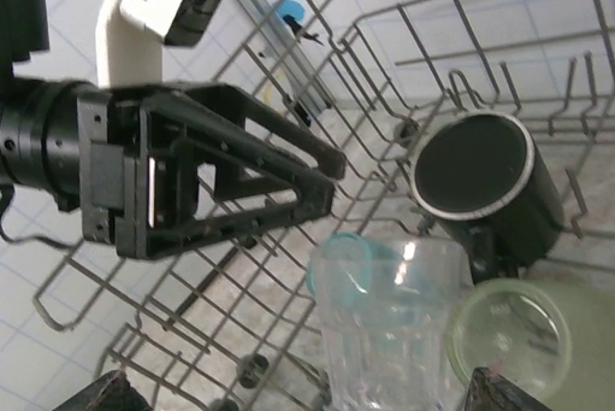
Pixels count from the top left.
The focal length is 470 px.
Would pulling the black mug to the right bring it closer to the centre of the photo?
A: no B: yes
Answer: A: no
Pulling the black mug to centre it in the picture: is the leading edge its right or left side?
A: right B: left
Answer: B: left
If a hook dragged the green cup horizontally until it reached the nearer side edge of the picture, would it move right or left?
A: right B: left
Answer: A: right
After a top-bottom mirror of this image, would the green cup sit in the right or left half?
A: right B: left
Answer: A: right
